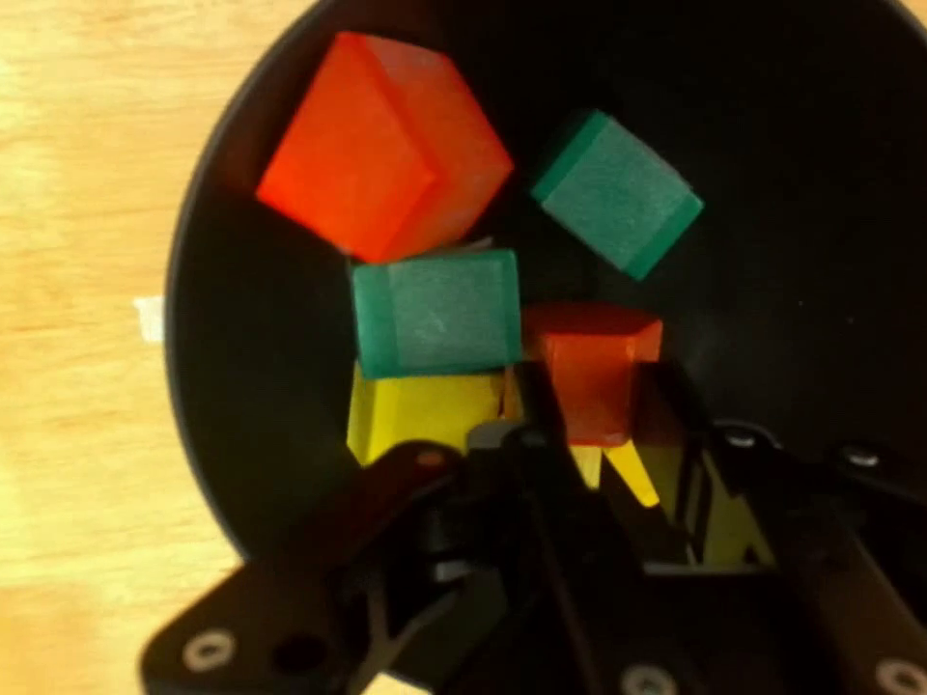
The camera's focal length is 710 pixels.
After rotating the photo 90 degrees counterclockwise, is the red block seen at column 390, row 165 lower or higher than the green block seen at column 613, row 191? lower
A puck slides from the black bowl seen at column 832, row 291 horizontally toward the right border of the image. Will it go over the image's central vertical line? no
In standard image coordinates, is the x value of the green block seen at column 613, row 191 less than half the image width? no
